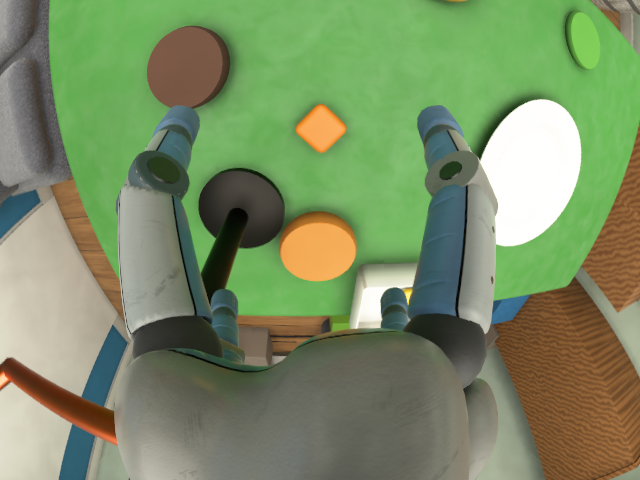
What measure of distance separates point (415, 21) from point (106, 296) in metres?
2.515

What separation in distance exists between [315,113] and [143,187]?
235 mm

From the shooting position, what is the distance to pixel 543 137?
0.270 meters

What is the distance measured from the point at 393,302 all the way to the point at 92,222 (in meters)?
0.492

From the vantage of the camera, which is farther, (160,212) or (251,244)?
(251,244)

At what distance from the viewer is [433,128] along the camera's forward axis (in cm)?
9.8

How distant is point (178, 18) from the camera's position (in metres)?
0.184

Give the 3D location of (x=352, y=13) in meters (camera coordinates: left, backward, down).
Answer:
(-0.035, -0.200, -0.243)

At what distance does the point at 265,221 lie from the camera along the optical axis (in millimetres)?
332

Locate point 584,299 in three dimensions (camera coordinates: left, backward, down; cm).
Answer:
(-200.1, -117.2, 45.0)

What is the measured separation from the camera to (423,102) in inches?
10.30

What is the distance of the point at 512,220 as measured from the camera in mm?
359

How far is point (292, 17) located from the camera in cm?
20.1

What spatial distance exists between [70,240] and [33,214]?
400 mm

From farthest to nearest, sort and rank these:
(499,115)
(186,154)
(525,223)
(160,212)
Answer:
(525,223) > (499,115) > (186,154) > (160,212)

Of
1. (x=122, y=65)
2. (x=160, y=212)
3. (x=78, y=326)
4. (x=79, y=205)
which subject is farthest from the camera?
(x=78, y=326)

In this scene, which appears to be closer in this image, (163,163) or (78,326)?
(163,163)

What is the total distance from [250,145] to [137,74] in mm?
184

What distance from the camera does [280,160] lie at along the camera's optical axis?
303 millimetres

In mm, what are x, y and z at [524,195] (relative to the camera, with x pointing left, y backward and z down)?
(-342, -332, -74)

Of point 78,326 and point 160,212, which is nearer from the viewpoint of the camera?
point 160,212

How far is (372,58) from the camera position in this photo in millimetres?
232

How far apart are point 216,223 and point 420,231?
298mm
